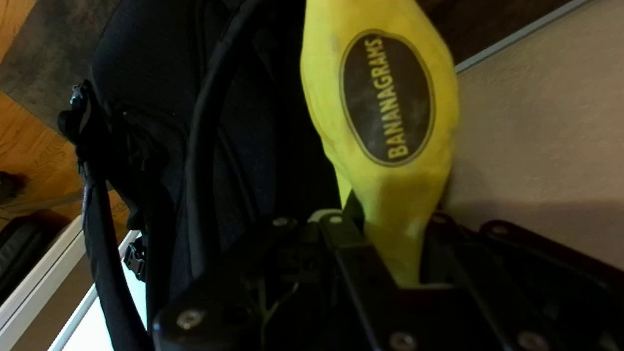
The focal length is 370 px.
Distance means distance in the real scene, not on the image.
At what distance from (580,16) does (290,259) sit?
0.389 m

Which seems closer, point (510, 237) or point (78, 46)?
point (510, 237)

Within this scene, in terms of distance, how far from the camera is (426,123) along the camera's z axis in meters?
0.120

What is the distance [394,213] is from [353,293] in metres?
0.049

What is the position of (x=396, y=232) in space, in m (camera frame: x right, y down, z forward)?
(0.030, 0.020, 0.130)

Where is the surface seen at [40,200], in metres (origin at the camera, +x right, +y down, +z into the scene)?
(-1.632, 0.150, 2.202)

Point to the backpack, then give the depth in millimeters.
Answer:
(152, 80), 381 millimeters

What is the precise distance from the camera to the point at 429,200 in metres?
0.126

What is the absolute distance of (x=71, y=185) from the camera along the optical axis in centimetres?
205.7

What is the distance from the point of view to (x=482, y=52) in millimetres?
394

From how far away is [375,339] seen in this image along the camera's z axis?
0.232 feet

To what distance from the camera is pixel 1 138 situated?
6.145 ft

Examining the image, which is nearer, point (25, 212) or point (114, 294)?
point (114, 294)

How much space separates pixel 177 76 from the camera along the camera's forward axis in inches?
14.62

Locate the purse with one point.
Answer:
(316, 90)

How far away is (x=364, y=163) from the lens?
126mm

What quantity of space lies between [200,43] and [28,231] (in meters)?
2.339

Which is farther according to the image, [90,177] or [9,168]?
[9,168]

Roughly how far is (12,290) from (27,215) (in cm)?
46.3
